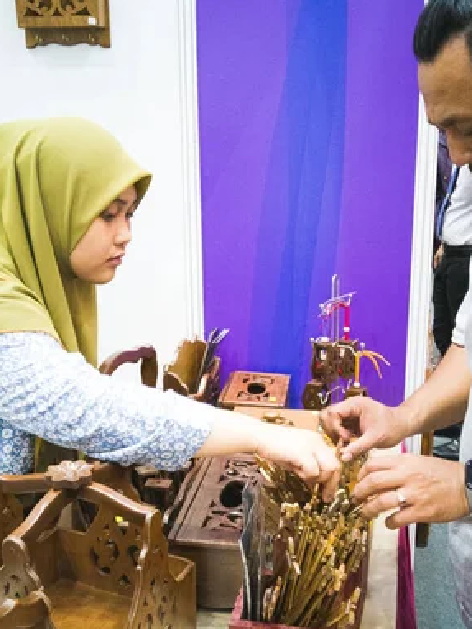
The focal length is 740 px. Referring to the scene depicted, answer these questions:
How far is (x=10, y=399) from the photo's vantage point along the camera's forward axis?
113cm

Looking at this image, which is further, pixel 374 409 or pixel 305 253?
pixel 305 253

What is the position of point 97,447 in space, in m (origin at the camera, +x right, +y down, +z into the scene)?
(-0.22, 0.21, 1.15)

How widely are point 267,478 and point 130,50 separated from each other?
1513 millimetres

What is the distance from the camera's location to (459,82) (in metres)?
0.97

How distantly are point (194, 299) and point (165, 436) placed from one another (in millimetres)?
1252

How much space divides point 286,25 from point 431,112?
1.22 meters

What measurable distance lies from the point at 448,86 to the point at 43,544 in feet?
2.93

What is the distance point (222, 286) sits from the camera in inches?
92.2

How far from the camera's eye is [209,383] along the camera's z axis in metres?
1.96

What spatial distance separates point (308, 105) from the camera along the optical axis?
216cm

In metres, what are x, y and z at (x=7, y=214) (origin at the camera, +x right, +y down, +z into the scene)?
(-0.38, -0.17, 1.24)

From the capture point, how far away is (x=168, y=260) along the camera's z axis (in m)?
2.38

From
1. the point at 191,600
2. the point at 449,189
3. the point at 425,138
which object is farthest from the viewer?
the point at 449,189

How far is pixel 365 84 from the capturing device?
2.12 metres

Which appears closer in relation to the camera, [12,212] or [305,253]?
[12,212]

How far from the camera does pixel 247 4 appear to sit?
2.12 metres

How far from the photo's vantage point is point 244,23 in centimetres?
214

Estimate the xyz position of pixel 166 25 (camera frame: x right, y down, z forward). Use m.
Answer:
(-0.20, -0.85, 2.20)

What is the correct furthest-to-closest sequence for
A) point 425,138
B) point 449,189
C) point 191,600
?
point 449,189 > point 425,138 > point 191,600

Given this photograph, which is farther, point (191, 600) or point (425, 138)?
point (425, 138)

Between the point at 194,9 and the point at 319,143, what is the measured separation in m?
0.53

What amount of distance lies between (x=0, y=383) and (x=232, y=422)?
1.21ft
